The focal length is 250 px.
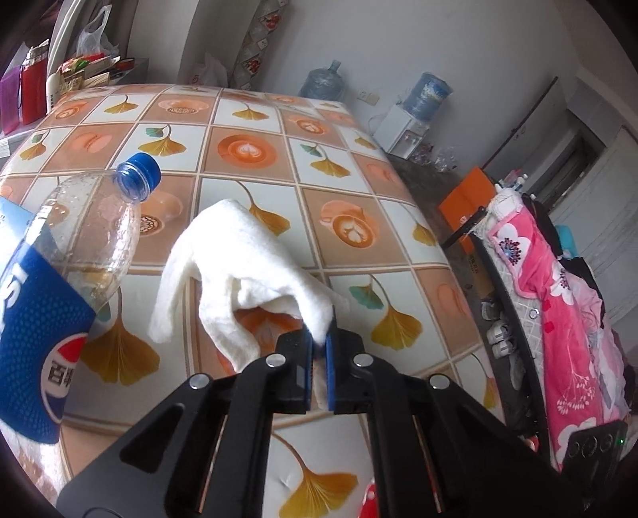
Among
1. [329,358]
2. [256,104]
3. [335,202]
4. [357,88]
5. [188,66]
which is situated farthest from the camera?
[357,88]

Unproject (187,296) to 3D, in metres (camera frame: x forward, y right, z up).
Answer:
(0.136, -0.084, -0.027)

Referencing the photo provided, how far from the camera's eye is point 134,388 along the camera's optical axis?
89 millimetres

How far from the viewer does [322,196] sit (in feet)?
0.821

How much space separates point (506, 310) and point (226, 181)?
1.118 meters

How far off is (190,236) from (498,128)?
3.036m

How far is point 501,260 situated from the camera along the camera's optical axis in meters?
0.853

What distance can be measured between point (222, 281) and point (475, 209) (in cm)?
161.7

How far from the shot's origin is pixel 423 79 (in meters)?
1.405

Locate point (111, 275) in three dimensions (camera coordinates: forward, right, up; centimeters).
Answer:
(11.6, -13.6, -1.4)

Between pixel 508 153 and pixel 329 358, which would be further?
pixel 508 153

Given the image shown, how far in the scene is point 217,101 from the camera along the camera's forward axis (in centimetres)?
29.3

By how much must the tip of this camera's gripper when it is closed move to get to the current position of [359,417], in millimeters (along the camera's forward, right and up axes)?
(3, 26, -73)

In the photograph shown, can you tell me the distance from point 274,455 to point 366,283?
0.149 meters

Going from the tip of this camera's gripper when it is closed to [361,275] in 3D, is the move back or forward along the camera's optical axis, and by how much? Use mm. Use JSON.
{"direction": "forward", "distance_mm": 76}

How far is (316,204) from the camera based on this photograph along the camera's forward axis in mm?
238

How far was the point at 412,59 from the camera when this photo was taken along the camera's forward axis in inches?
51.64

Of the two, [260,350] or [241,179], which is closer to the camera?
[260,350]

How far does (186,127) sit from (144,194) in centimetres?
15.8

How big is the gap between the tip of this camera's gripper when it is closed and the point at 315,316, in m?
0.031

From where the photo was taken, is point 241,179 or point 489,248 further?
point 489,248

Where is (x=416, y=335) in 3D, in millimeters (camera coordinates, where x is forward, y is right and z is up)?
(189, 82, -70)

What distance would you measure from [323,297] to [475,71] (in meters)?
2.441

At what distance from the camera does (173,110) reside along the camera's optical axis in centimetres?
24.2

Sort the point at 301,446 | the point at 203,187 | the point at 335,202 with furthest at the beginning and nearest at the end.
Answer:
the point at 335,202 > the point at 203,187 > the point at 301,446

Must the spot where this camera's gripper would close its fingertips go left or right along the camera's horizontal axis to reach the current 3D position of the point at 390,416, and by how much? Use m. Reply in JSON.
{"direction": "right", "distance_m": 0.019}

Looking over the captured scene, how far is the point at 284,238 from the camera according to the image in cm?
19.7
